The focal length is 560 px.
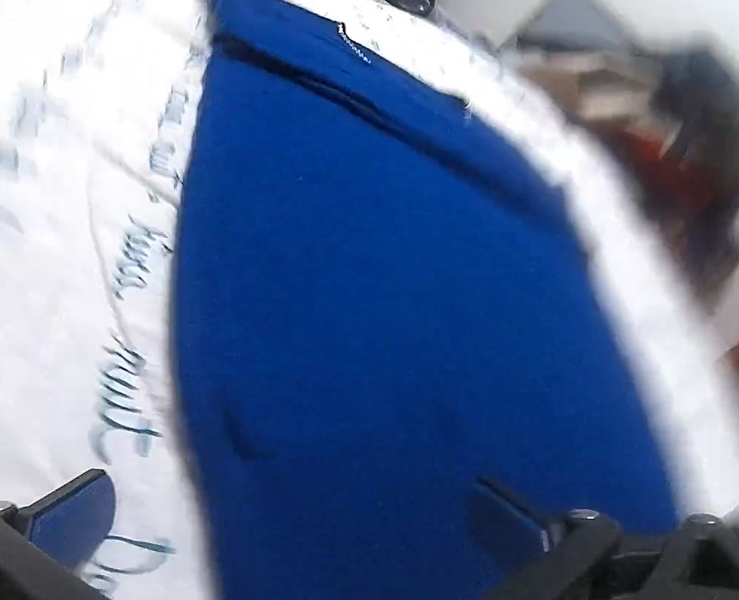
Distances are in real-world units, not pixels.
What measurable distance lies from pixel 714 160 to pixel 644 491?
1856 millimetres

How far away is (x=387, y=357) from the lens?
26.5cm

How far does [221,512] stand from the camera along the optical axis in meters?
0.166

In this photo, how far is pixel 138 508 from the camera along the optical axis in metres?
0.149

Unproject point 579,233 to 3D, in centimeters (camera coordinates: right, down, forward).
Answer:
(26.7, -8.8, 66.5)

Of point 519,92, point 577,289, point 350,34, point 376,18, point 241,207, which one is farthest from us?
point 519,92

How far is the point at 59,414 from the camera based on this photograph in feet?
0.486

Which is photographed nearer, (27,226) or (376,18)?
(27,226)

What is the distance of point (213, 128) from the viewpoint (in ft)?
0.963

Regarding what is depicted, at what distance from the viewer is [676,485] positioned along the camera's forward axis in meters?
0.433

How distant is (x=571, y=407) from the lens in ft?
1.196

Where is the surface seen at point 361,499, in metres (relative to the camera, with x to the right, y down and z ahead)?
(-0.002, 0.077, 0.205)

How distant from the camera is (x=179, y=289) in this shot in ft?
0.685

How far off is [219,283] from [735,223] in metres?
2.490

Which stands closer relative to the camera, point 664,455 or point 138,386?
point 138,386

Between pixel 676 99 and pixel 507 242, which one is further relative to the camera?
pixel 676 99

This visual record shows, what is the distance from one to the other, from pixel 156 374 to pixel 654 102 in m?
2.107

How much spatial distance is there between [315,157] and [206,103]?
0.078m

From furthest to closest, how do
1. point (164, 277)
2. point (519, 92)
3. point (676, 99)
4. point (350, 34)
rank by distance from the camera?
1. point (676, 99)
2. point (519, 92)
3. point (350, 34)
4. point (164, 277)

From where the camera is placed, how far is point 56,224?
0.609 ft

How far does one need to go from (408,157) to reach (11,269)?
34.3cm

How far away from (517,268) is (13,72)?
38.3 centimetres

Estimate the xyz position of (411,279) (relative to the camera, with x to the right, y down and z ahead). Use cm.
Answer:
(2.5, -1.2, 32.5)
